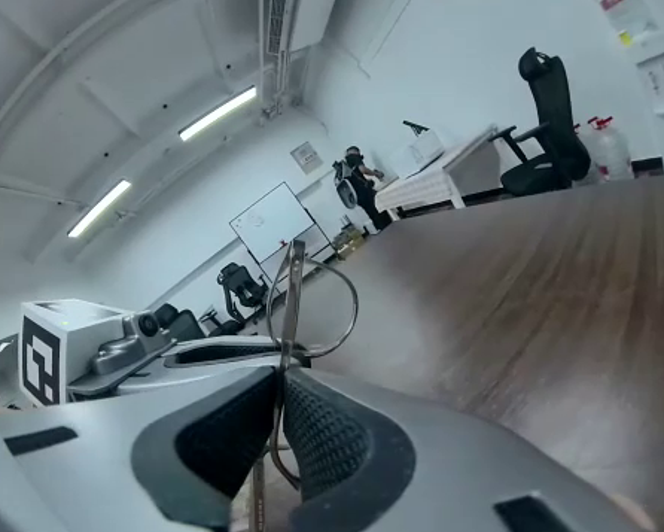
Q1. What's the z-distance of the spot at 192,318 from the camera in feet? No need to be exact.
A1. 6 feet.

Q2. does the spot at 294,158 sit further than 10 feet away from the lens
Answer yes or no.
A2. Yes.

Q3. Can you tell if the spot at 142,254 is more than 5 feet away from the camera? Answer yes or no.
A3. Yes.

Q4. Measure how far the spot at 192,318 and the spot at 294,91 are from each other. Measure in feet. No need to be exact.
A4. 14 feet.

